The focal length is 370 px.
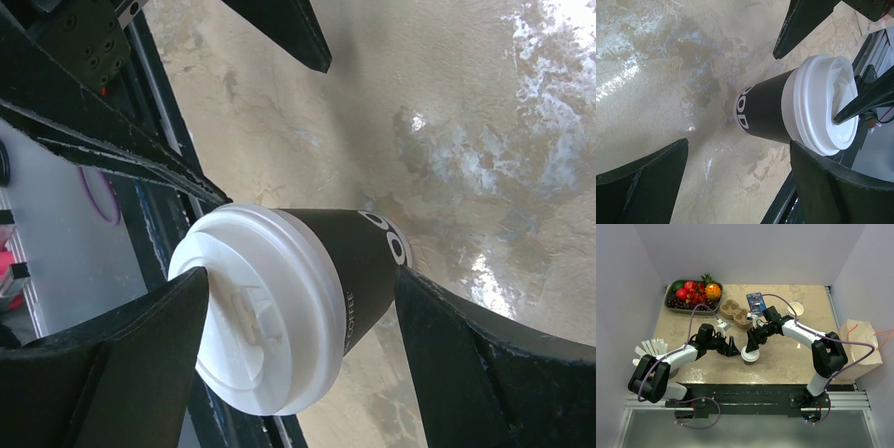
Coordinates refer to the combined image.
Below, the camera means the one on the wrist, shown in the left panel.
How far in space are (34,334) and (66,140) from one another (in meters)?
0.84

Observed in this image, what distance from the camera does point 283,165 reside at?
0.28 meters

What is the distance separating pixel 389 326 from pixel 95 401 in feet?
0.65

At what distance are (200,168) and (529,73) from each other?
0.26m

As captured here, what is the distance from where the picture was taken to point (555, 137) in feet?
0.56

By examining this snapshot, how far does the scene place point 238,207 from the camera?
0.15 metres

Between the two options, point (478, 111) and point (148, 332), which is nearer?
point (148, 332)

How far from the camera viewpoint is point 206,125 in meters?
0.33

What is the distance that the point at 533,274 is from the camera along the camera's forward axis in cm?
18.1

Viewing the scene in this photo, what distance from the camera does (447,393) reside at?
0.306 feet

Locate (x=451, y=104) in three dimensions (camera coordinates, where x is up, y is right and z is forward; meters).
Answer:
(0.065, 0.083, 0.197)

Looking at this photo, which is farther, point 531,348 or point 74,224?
point 74,224

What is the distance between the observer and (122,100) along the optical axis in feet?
1.28

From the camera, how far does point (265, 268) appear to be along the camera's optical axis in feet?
0.42

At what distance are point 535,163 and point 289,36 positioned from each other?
13.6 centimetres

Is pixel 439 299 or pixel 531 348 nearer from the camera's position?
pixel 531 348

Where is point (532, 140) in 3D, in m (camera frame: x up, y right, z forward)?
(0.040, 0.114, 0.175)

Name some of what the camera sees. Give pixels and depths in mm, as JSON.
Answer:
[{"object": "lid", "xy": [266, 318], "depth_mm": 129}, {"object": "cup wall", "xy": [372, 262], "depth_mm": 172}]
